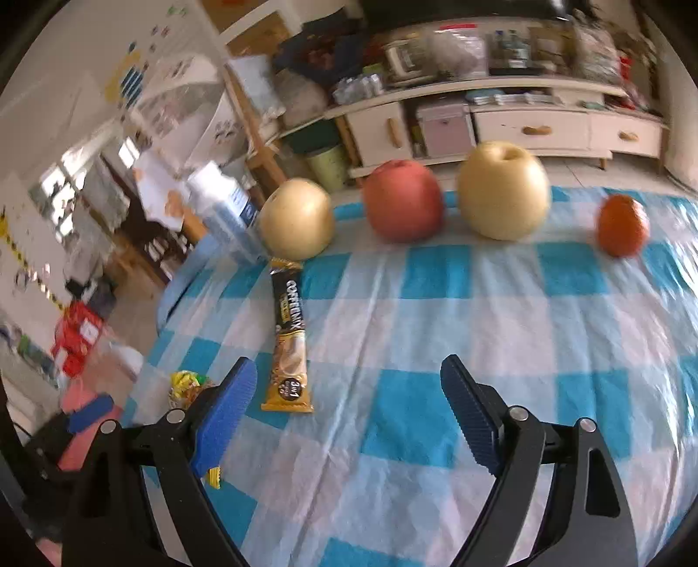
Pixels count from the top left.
> Which one is farther, camera-wise: the surface at (162, 273) or the surface at (326, 109)?
the surface at (162, 273)
> Between the surface at (509, 206) and the surface at (202, 414), which is at greater depth?
the surface at (509, 206)
> The surface at (542, 414) to the surface at (326, 109), how far?
around 133.4 cm
> Pick the nearer of the surface at (542, 414) and the surface at (244, 455).
the surface at (542, 414)
> Q: distance between the surface at (509, 206) and the surface at (244, 455)?
around 26.0 cm
> Please report the distance between the lens and the surface at (550, 274).
around 15.8 cm
> What is the distance between the surface at (550, 274) and the surface at (202, 414), measured point to point?
around 21.9 cm
